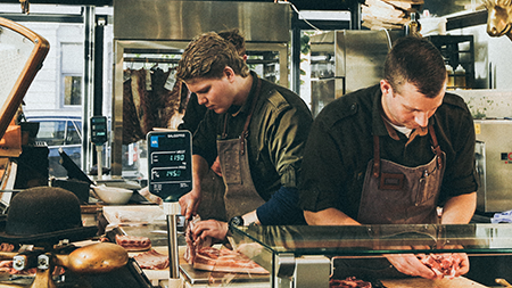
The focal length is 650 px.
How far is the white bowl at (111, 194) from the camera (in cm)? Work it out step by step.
Edge pixels: (90, 186), (133, 193)
Real size: about 28.1 cm
Apparent size = sqrt((133 - 90)^2 + (193 - 186)^2) = 44 px
Depth = focal length * real size / apparent size = 650 * 28.1 / 44 = 415.1 cm
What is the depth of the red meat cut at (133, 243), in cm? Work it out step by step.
Edge pixels: (116, 243), (151, 243)
Real size: about 15.3 cm
Apparent size = 151 - 116 = 35 px
Depth = focal length * real size / apparent size = 650 * 15.3 / 35 = 284.1 cm
